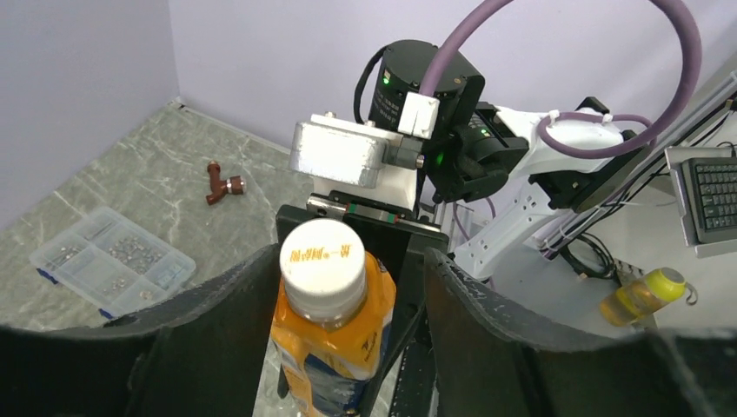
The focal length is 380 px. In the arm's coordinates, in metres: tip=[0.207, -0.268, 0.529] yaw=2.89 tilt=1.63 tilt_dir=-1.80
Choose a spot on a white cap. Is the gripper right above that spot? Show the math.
White cap: at (323, 255)
Where the gripper would land: (352, 254)
Offset right in the image ≈ -0.012 m
Offset up in the image ≈ -0.011 m
Image right, in the arm's axes = (cos(yaw), sin(yaw)) = (cos(2.89), sin(2.89)) = (-0.969, 0.249)
Image up, in the arm's axes = (-sin(yaw), cos(yaw)) = (-0.249, -0.969)
Move = offset right × image right + offset up × image up = -0.012 × (-0.969, 0.249) + (-0.011) × (-0.249, -0.969) = (0.014, 0.008) m
New position = tip + move = (0.207, -0.268) + (0.014, 0.008) = (0.221, -0.260) m
Distance to move = √(0.014² + 0.008²) = 0.016 m
Lined up (within 0.02 m)? 0.016 < 0.02, so yes
